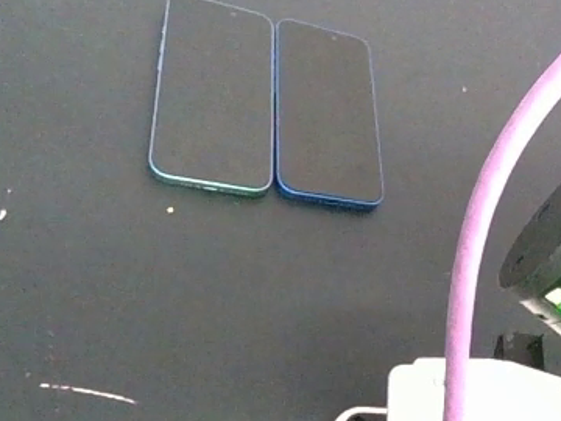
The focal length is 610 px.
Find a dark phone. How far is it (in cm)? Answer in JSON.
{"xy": [211, 125], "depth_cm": 36.7}
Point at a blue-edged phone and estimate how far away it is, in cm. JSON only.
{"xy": [326, 95], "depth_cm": 41.6}
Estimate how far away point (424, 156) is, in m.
0.44
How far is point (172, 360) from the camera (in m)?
0.30
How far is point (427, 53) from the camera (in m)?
0.49
